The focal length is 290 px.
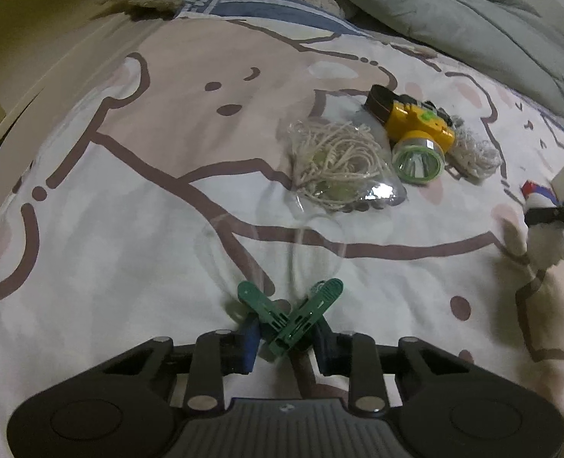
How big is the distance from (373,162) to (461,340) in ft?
0.490

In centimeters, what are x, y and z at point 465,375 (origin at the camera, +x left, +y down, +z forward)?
(-5.3, 4.1, 6.1)

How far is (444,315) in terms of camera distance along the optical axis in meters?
0.175

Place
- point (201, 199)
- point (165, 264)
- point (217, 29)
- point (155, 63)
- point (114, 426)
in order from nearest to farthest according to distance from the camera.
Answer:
point (114, 426), point (165, 264), point (201, 199), point (155, 63), point (217, 29)

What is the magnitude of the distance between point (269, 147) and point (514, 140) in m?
0.372

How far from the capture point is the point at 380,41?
0.370 meters

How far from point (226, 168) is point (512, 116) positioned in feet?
1.523

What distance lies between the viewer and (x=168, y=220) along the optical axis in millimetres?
180

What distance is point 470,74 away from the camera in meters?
0.346

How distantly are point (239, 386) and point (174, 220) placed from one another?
113 millimetres

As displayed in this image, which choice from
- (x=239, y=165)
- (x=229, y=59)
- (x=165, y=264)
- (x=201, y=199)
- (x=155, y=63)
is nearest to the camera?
(x=165, y=264)

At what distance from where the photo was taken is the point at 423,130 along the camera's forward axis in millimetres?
234

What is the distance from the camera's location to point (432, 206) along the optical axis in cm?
23.3

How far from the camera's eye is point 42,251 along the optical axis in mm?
148

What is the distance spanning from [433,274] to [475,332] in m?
0.059

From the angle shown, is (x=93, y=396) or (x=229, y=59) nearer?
(x=93, y=396)

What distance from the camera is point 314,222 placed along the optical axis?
0.203 metres

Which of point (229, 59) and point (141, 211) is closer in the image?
point (141, 211)

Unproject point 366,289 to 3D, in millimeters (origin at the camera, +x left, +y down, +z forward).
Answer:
(-57, 40, 181)

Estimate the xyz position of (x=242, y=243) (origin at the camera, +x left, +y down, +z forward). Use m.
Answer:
(0.025, 0.009, 0.183)

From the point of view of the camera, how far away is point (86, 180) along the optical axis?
182mm

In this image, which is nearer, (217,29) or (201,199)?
(201,199)

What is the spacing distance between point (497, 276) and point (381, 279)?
11.9 centimetres
